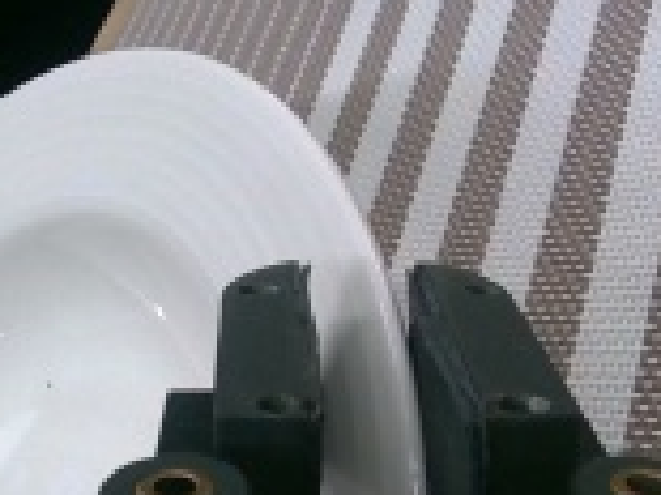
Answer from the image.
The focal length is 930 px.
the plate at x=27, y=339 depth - 20.3cm
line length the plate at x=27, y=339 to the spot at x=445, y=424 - 14.4cm
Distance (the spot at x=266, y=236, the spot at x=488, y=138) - 7.1cm
